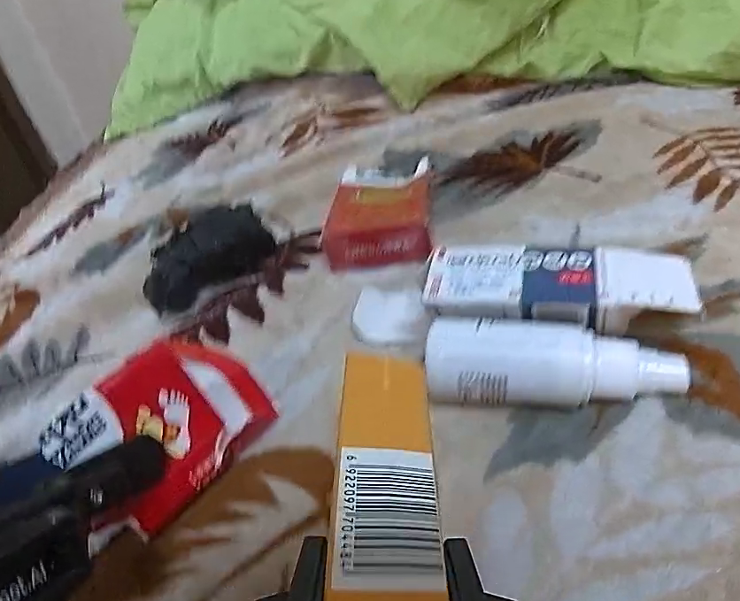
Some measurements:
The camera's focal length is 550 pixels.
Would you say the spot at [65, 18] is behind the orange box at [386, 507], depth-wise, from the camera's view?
yes
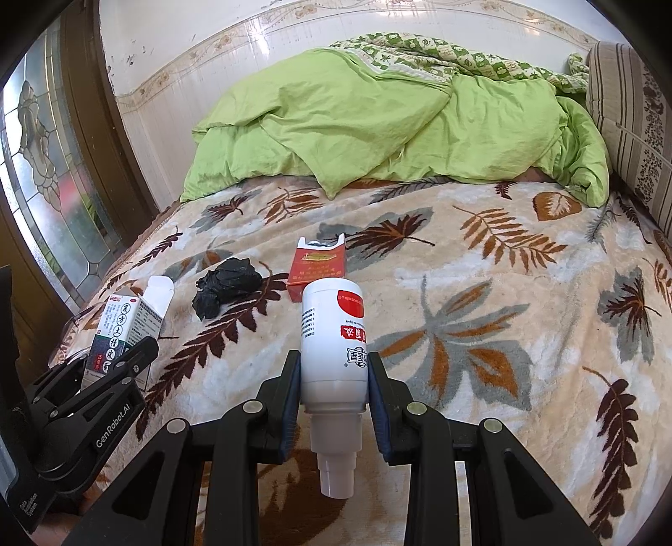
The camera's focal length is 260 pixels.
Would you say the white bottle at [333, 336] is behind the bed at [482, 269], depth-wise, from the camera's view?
no
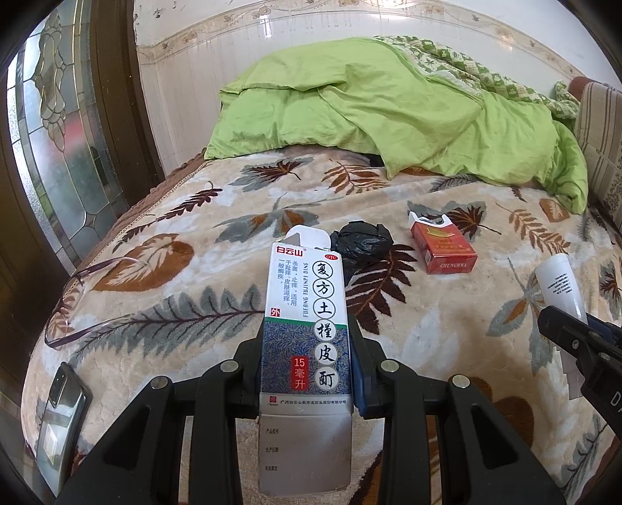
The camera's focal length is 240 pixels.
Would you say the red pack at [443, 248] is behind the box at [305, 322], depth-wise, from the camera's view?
yes
